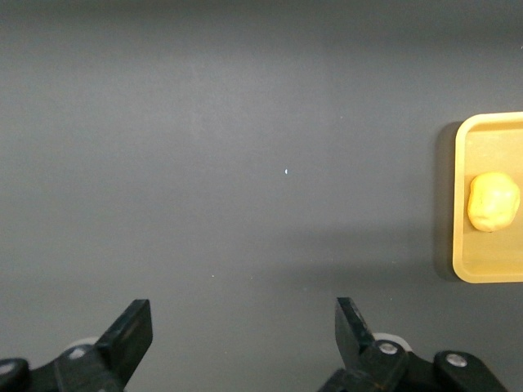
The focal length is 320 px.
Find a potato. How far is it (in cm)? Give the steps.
Position in the image: (493, 201)
Endpoints: (493, 171), (493, 230)
Size in the image = 230 - 171 = 59 px
Actual size ~ 8.8 cm
Distance from the camera = focal length * actual size / size in the image = 320 * 8.8 / 59 = 47.7 cm
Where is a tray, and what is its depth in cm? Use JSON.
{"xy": [462, 205], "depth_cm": 48.7}
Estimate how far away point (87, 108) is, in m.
0.521
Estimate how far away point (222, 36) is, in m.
0.499
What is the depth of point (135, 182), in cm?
53.3
